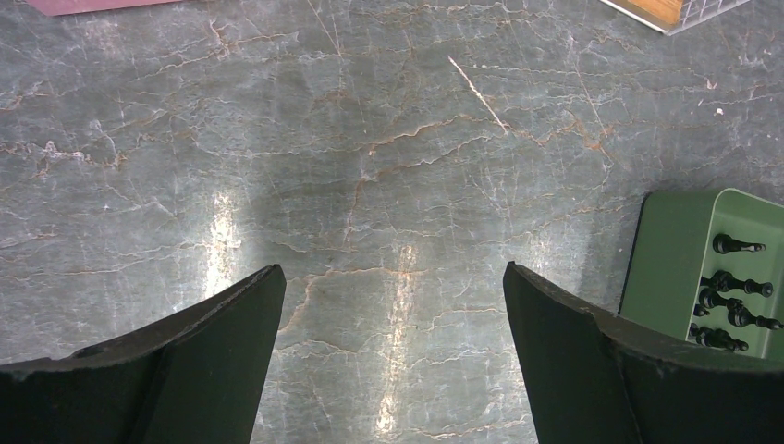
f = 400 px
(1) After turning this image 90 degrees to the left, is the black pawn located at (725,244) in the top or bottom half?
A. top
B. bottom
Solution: A
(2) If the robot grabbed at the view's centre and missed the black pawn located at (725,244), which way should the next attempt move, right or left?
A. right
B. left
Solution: A
